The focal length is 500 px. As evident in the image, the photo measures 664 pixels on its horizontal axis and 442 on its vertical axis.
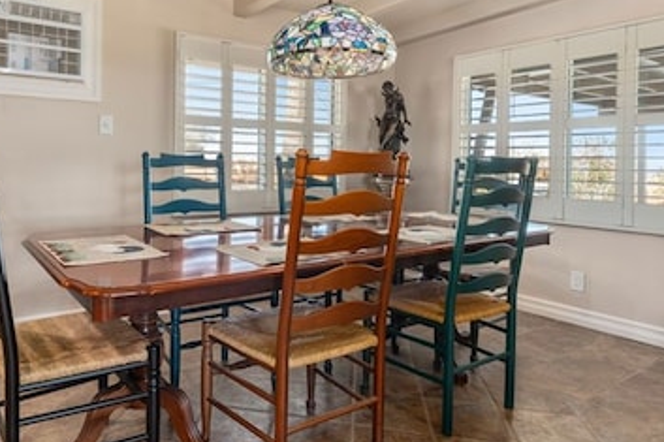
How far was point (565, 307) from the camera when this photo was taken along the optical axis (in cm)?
375

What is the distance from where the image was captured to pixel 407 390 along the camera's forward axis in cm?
253

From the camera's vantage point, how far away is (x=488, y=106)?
402cm

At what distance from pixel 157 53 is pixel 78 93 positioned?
0.62m

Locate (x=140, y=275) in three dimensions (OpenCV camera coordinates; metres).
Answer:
(-0.55, 0.15, 1.35)

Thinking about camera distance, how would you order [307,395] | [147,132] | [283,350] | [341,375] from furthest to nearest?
[147,132] → [341,375] → [307,395] → [283,350]

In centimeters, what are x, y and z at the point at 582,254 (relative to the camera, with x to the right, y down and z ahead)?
(158, 19, 365)

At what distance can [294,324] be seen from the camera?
1567mm

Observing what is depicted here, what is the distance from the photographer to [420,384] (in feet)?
8.57

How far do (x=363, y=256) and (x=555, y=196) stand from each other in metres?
2.38

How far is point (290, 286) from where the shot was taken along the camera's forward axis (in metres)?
1.49

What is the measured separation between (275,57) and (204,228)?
0.84 metres

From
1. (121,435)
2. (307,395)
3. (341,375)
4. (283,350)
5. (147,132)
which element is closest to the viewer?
(283,350)

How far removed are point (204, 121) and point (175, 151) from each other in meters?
0.32

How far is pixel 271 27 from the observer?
3.81 metres

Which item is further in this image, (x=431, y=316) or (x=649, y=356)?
(x=649, y=356)

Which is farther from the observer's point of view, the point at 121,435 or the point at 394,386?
the point at 394,386

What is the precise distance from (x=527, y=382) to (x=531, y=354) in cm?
41

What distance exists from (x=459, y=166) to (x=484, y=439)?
1689 mm

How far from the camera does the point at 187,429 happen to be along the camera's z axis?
5.71 ft

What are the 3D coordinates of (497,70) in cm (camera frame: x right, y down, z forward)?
(121, -116, 392)

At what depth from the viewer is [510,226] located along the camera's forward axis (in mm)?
2210

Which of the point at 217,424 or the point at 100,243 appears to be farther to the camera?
the point at 217,424
